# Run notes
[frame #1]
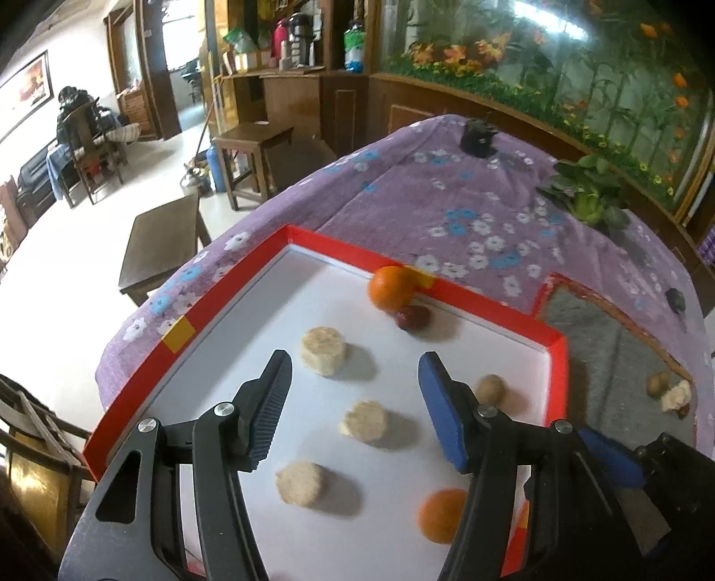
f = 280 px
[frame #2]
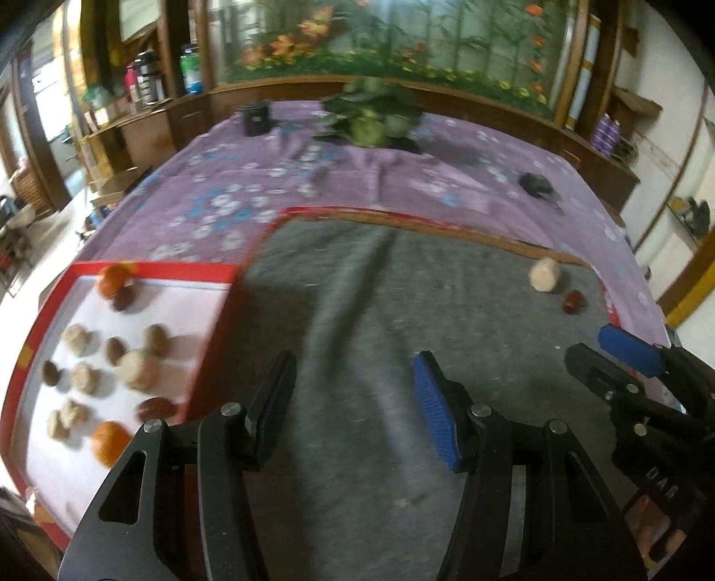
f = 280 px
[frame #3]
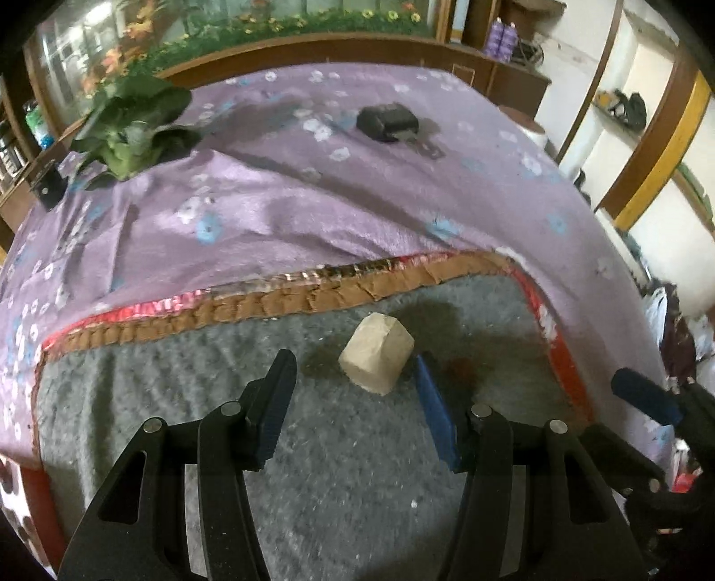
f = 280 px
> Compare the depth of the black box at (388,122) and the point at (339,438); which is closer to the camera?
the point at (339,438)
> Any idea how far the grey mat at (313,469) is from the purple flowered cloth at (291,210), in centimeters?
roughly 15.1 centimetres
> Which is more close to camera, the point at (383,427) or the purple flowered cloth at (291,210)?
the point at (383,427)
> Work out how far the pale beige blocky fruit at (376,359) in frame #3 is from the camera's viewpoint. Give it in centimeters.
roughly 11.0 centimetres
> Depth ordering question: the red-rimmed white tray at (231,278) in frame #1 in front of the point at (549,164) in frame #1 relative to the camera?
yes
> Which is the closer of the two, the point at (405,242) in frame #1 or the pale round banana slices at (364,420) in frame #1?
the pale round banana slices at (364,420) in frame #1
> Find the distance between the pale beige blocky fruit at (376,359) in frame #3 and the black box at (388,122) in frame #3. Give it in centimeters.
roughly 21.8 centimetres
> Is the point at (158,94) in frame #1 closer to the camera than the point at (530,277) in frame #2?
no
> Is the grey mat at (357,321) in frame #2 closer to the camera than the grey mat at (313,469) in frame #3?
no
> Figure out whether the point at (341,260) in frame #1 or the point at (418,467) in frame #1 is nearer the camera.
the point at (418,467) in frame #1
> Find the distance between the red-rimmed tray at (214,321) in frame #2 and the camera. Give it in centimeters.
roughly 15.8 centimetres
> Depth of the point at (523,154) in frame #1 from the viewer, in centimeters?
roughly 47.3 centimetres
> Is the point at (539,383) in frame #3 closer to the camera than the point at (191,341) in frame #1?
yes
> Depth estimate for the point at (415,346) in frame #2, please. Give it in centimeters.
roughly 19.2 centimetres
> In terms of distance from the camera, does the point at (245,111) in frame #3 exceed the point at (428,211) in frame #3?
yes
